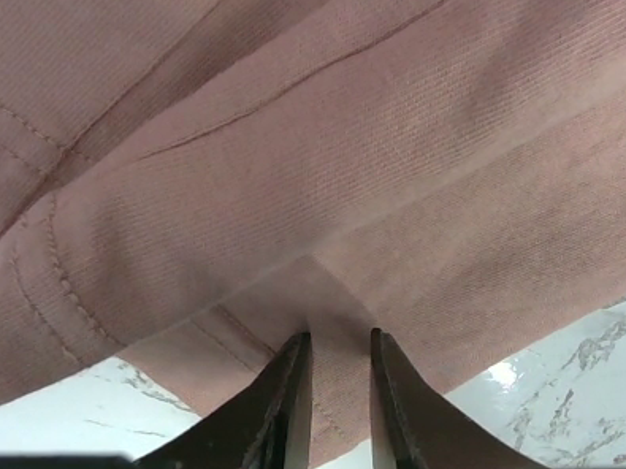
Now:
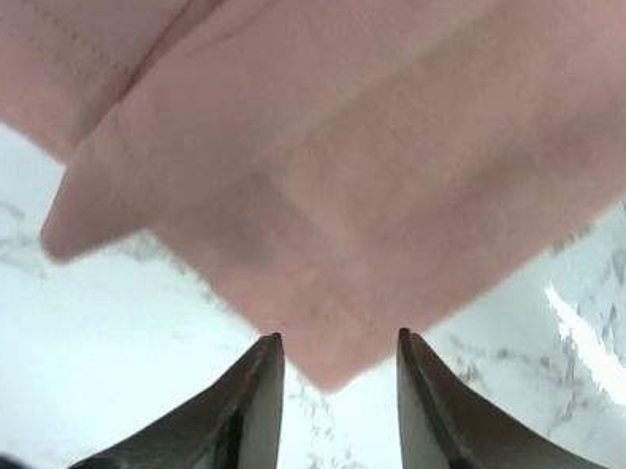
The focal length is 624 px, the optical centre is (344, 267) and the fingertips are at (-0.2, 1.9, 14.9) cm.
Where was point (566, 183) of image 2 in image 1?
[559, 285]
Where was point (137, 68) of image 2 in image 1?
[74, 143]
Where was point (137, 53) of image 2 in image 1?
[76, 124]
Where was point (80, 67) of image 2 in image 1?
out of view
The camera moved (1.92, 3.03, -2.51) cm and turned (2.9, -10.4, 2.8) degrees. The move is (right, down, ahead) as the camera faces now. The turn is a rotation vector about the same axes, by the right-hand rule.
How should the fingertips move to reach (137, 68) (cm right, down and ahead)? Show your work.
Same point in image 1: (74, 143)
Lens distortion: small
Corrected for the turn = (74, 143) rotated by (-2.9, 10.4, -2.8) degrees = (197, 192)
Disparity in y = 192 - 68 = 124 px
Pixels from centre = 192 - 267 = -75 px
Depth = (focal length * move down - pixels from centre * move ahead) / disparity = (624 * 3.03 - (-75) * (-2.51)) / 124 = (1890.72 - 188.25) / 124 = 1702.47 / 124 = 13.7 cm
Right of the camera = (x - centre x) * depth / focal length = (137 - 344) * 13.7 / 624 = -4.5 cm
Down from the camera = (y - centre y) * depth / focal length = (68 - 267) * 13.7 / 624 = -4.4 cm
From the fingertips = (right, down, depth) - fingertips = (-4.5, -4.4, 13.7) - (-0.2, 1.9, 14.9) = (-4.3, -6.3, -1.2) cm
Would the fingertips close on that exact spot? no
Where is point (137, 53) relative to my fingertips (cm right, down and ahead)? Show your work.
Same point in image 1: (76, 124)
Lens distortion: small
Corrected for the turn = (76, 124) rotated by (-2.9, 10.4, -2.8) degrees = (198, 174)
Disparity in y = 174 - 53 = 121 px
Pixels from centre = 174 - 267 = -93 px
Depth = (focal length * move down - pixels from centre * move ahead) / disparity = (624 * 3.03 - (-93) * (-2.51)) / 121 = (1890.72 - 233.43) / 121 = 1657.29 / 121 = 13.7 cm
Right of the camera = (x - centre x) * depth / focal length = (137 - 344) * 13.7 / 624 = -4.5 cm
Down from the camera = (y - centre y) * depth / focal length = (53 - 267) * 13.7 / 624 = -4.7 cm
From the fingertips = (right, down, depth) - fingertips = (-4.5, -4.7, 13.7) - (-0.2, 1.9, 14.9) = (-4.3, -6.6, -1.2) cm
Would the fingertips close on that exact spot? no
